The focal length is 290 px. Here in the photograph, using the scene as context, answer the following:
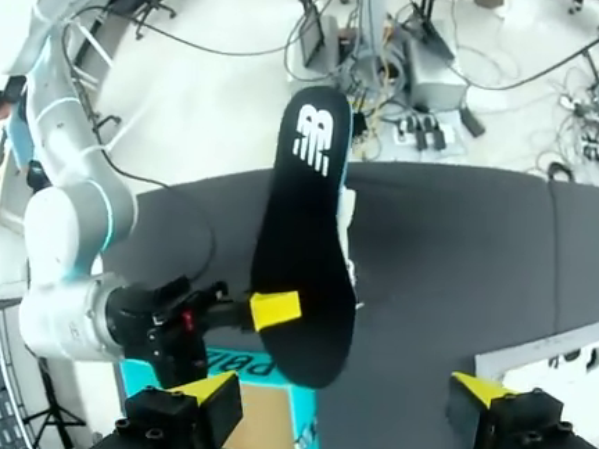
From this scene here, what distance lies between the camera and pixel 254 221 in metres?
0.63

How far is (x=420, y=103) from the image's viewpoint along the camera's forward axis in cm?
118.2

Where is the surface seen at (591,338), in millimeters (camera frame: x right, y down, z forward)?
(593, 214, 338)

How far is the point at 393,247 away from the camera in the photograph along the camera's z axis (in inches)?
21.65

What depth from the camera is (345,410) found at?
1.712ft

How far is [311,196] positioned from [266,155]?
1.32 metres

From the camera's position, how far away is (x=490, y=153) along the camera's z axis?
1.22m

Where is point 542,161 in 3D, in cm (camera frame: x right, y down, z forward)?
(125.5, -39.8, 113.6)

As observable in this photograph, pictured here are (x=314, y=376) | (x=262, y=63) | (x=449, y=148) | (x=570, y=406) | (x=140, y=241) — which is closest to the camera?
(x=314, y=376)

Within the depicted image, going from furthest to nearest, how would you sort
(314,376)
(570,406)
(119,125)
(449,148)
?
(119,125) → (449,148) → (570,406) → (314,376)

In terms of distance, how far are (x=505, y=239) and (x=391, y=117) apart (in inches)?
35.56

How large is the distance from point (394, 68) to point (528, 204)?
0.92 m

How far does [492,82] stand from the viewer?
1259mm

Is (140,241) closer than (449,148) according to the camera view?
Yes

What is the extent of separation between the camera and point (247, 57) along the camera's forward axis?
65.20 inches

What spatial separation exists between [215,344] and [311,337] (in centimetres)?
46.6

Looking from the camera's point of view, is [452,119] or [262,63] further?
[262,63]

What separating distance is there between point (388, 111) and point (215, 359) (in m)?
1.21

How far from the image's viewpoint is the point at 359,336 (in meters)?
0.54

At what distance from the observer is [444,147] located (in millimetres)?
1143

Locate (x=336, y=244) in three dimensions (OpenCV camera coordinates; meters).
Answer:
(0.029, 0.016, 0.227)

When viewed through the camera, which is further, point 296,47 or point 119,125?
point 119,125

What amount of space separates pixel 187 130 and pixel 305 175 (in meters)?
1.69
